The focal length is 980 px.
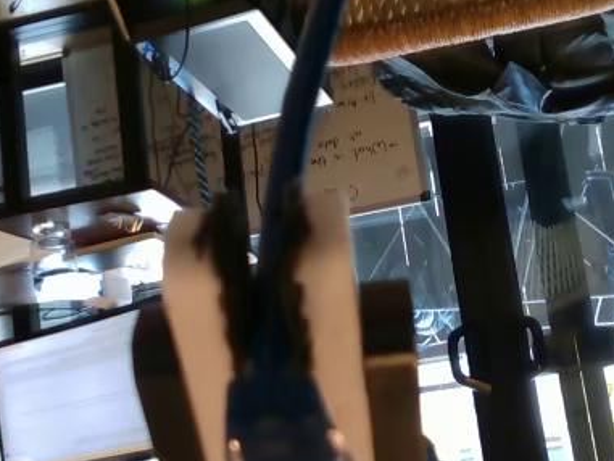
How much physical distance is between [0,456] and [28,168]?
870 millimetres

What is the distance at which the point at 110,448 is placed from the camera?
2.075 metres

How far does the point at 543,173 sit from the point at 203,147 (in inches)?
46.81

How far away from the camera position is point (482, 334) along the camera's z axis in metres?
2.695

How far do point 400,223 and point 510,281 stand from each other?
63.1cm

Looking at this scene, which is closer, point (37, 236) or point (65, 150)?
point (37, 236)

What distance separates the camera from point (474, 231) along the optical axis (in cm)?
277.8

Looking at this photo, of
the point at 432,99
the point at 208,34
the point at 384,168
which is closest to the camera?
the point at 208,34

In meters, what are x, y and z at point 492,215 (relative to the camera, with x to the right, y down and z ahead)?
(0.525, -0.043, 2.780)

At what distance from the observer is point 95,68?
2.747m

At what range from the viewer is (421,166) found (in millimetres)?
2467

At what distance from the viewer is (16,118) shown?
266.4 cm

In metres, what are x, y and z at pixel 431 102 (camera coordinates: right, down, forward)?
(0.257, -0.264, 2.055)

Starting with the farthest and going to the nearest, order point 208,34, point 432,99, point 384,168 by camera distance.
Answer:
point 384,168 > point 432,99 > point 208,34

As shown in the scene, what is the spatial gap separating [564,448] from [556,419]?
9.9 centimetres

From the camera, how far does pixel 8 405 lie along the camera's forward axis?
2139mm

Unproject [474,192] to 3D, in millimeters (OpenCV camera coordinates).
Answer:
(478, -107, 2803)

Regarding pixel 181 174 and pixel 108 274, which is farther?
pixel 181 174

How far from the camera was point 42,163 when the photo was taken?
2.754m

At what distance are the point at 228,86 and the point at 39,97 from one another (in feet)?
3.538

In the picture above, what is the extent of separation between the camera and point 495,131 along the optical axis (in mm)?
3009

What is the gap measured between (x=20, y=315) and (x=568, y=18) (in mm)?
1638
